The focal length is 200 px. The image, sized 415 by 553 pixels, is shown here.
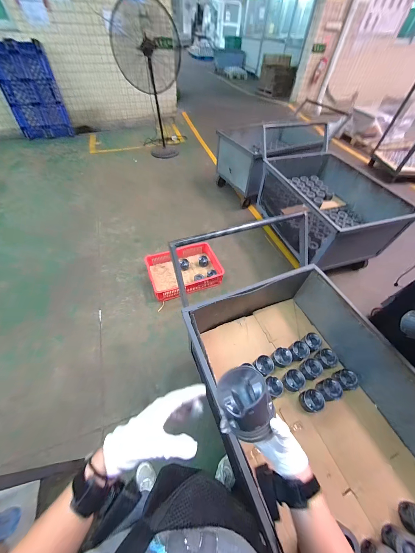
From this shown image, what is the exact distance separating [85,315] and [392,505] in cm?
193.3

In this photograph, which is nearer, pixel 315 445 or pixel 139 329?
pixel 315 445

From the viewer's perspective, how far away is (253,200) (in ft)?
7.89

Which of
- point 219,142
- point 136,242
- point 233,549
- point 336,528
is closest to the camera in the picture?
point 233,549

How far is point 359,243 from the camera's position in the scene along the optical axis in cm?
150.1

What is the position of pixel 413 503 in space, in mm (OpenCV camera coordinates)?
(753, 827, 729)

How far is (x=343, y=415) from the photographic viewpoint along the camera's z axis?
0.94 metres

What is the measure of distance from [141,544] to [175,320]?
131.2 centimetres

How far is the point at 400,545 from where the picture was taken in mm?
656

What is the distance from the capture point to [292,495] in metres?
0.34

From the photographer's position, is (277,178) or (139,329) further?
(277,178)

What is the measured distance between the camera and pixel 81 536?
0.28 m

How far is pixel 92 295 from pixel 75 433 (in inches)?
37.11

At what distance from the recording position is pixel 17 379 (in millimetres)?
1301

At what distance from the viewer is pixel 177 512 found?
0.27 metres

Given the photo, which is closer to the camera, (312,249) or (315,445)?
(315,445)

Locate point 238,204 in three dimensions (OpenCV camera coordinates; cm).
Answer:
(38.9, -89.4, 247.3)

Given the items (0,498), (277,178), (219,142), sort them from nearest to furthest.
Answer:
(0,498) → (277,178) → (219,142)

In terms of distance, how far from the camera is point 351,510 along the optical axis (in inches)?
29.42

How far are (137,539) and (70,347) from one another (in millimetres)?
1516

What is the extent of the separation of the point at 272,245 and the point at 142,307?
1.31 meters

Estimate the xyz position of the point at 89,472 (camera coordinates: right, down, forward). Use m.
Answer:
(-0.172, 0.285, 0.290)

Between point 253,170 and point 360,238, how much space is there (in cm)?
120.0
